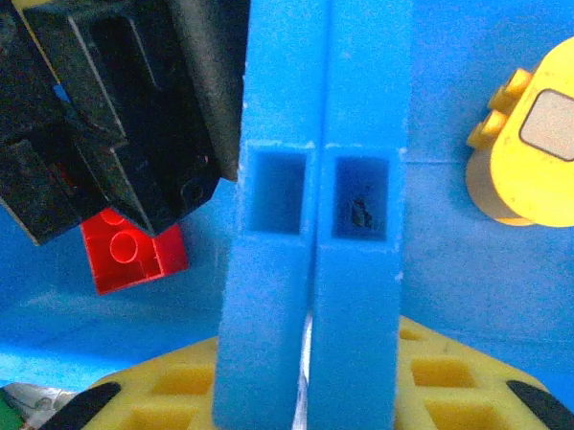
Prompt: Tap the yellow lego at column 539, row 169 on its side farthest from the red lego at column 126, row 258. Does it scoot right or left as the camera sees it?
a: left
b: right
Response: a: left

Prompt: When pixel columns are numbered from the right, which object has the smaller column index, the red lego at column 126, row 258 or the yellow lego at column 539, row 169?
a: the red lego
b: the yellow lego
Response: b: the yellow lego

